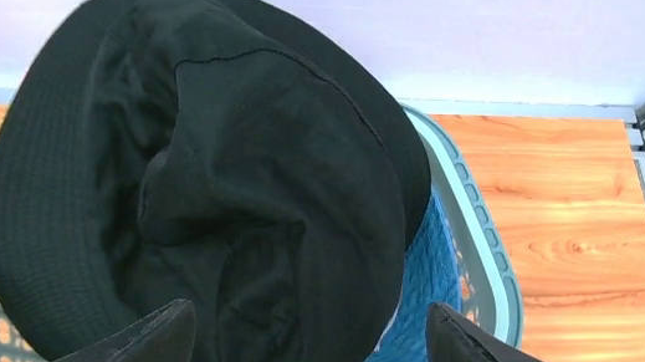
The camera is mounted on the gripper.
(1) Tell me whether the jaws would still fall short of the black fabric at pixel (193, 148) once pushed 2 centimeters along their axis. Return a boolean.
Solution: true
